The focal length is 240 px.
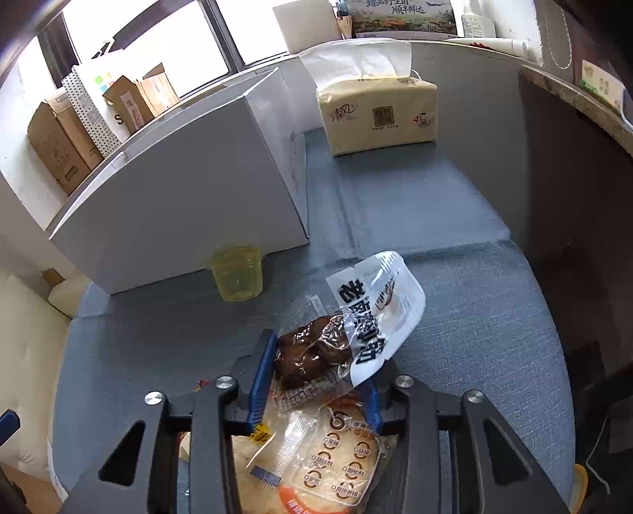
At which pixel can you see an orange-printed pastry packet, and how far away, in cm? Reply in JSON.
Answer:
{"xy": [325, 463], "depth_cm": 7.9}

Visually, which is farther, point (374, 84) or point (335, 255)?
point (374, 84)

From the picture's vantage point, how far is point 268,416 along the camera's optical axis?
9.7cm

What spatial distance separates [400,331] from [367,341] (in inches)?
0.68

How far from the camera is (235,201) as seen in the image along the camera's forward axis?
0.151 meters

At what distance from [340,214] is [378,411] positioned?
162 millimetres

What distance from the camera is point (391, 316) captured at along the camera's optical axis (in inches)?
3.57

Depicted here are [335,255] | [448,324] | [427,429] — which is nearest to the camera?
[427,429]

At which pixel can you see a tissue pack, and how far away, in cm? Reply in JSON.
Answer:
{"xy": [380, 115], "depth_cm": 21.5}

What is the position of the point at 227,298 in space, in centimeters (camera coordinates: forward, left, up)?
(16.9, 6.1, -1.8)

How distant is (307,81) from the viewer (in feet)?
0.923

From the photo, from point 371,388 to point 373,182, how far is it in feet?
0.628

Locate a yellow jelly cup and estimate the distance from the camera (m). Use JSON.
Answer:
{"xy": [236, 273], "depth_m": 0.165}

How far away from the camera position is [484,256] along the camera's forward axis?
140 millimetres

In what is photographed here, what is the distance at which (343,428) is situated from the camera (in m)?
0.091

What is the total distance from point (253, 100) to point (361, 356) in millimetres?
143

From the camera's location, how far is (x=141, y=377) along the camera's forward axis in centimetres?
15.8

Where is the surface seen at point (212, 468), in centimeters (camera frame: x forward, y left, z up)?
(4.2, 2.4, -4.8)

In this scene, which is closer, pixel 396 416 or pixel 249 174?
pixel 396 416

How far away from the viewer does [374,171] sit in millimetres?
226
